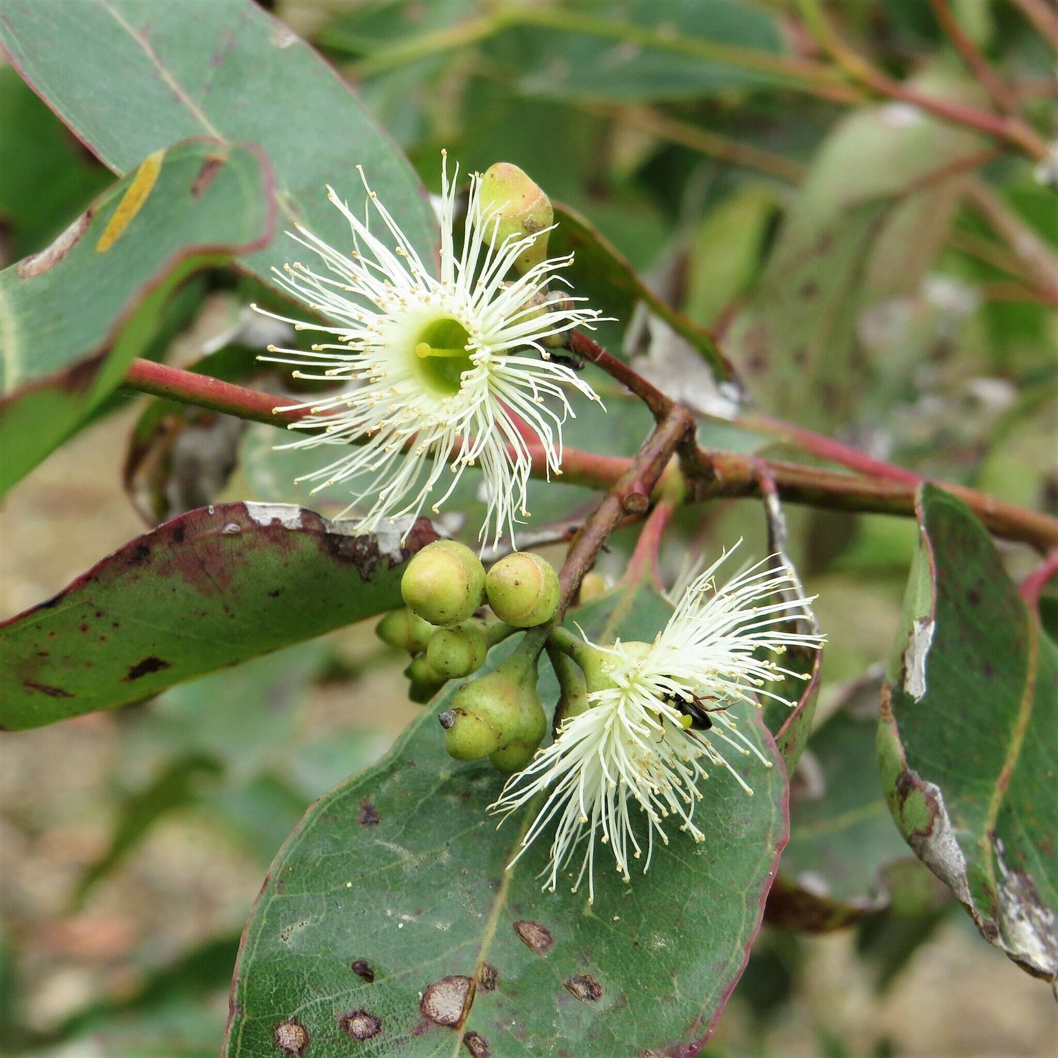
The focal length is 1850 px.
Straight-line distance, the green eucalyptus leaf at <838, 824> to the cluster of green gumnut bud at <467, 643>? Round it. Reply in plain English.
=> As the crow flies, the green eucalyptus leaf at <838, 824> to the cluster of green gumnut bud at <467, 643> is 7 centimetres.
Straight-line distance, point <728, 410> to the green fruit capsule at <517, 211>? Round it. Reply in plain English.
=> As the crow flies, point <728, 410> to the green fruit capsule at <517, 211> is 5 centimetres.
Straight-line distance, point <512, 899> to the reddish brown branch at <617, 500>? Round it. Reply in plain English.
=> As the crow flies, point <512, 899> to the reddish brown branch at <617, 500> is 3 centimetres.
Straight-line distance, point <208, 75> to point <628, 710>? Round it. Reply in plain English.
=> As the crow flies, point <208, 75> to point <628, 710> is 7 centimetres.
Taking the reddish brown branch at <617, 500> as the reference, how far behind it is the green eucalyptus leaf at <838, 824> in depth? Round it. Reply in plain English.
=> Taking the reddish brown branch at <617, 500> as the reference, the green eucalyptus leaf at <838, 824> is farther away by 4 centimetres.
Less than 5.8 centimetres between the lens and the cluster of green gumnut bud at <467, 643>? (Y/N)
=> N.
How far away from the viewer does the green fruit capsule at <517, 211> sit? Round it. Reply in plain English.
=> From the lens, the green fruit capsule at <517, 211> is about 15 centimetres away.
